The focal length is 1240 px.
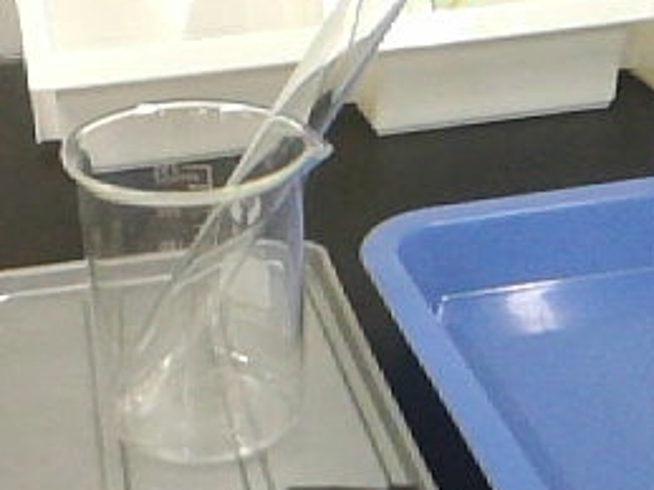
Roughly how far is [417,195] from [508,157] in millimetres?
63

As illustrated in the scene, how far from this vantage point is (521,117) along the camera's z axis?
0.667 metres

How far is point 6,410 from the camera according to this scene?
43.2 cm

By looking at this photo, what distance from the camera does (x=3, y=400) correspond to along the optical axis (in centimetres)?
43.8

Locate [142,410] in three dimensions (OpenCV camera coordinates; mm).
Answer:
(-60, 54, 398)

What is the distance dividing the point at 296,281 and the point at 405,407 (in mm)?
66

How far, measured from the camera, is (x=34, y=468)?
402 mm

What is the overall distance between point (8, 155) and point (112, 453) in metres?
0.284

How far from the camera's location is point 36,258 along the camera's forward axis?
54.5 cm

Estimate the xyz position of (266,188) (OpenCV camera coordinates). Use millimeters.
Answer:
(-18, -16, 361)

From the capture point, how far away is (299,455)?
403 millimetres

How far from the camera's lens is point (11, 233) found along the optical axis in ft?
1.856

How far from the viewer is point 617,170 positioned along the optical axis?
1.990 feet

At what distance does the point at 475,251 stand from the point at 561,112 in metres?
0.205

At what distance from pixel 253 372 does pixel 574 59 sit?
0.327m

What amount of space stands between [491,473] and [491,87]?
33.7 cm

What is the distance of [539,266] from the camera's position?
1.635 feet

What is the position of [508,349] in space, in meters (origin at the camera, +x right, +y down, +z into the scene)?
(0.067, 0.039, 0.464)
